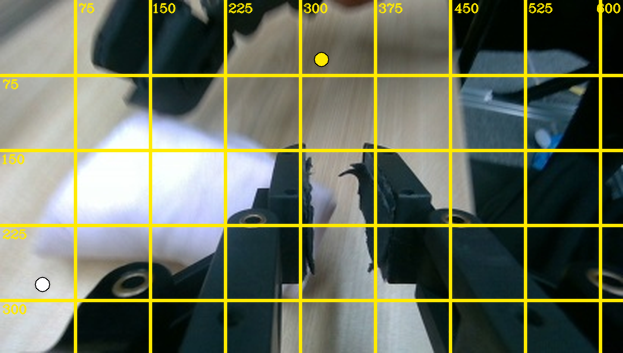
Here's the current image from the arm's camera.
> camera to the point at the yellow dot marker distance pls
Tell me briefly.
Roughly 20.6 cm from the viewpoint.
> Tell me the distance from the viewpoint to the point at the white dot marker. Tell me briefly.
Depth: 11.8 cm.
